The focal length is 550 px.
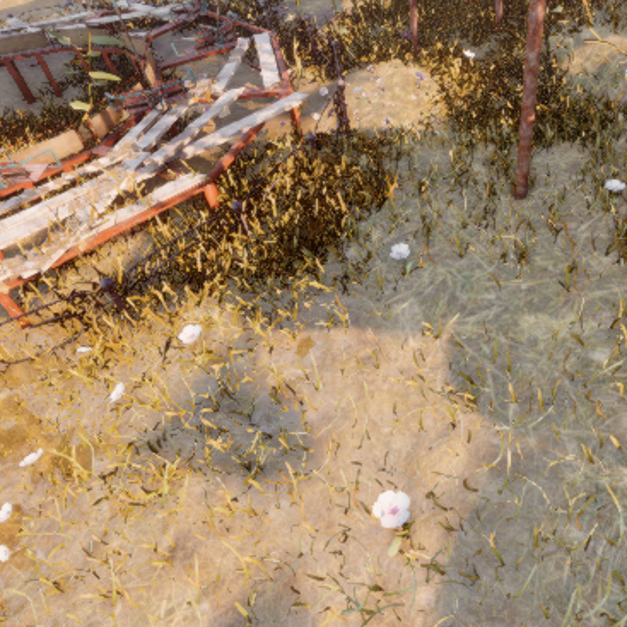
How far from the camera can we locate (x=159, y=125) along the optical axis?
1025cm

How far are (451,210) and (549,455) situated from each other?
3.69 metres

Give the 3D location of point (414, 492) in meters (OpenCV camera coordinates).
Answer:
(0.95, 1.68, 4.94)

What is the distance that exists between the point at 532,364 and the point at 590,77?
764 cm

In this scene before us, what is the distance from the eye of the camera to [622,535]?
3955 millimetres

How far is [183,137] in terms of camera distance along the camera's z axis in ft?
30.6

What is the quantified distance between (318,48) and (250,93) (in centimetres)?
416

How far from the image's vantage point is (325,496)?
5.15m

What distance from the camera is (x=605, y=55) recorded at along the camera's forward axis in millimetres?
9822

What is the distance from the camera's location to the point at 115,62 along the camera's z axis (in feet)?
51.4

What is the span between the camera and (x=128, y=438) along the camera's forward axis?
6164 millimetres

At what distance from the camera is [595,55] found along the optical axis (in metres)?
10.0

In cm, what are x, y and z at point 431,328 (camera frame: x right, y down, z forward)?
(134, 18, 597)

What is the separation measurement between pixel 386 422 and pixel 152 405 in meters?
2.58

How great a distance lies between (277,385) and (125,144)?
602 cm

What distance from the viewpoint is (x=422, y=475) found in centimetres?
499

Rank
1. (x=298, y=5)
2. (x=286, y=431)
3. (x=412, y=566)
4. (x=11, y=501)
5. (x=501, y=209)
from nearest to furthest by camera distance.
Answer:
(x=412, y=566) → (x=286, y=431) → (x=11, y=501) → (x=501, y=209) → (x=298, y=5)

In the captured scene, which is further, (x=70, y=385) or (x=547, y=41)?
(x=547, y=41)

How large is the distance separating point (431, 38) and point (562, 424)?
12709 millimetres

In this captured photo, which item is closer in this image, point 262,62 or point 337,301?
point 337,301

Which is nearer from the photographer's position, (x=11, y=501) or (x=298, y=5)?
(x=11, y=501)

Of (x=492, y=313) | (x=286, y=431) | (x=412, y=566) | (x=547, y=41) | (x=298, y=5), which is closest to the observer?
(x=412, y=566)

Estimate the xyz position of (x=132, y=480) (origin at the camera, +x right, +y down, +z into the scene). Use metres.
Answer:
(-1.66, 1.59, 5.38)
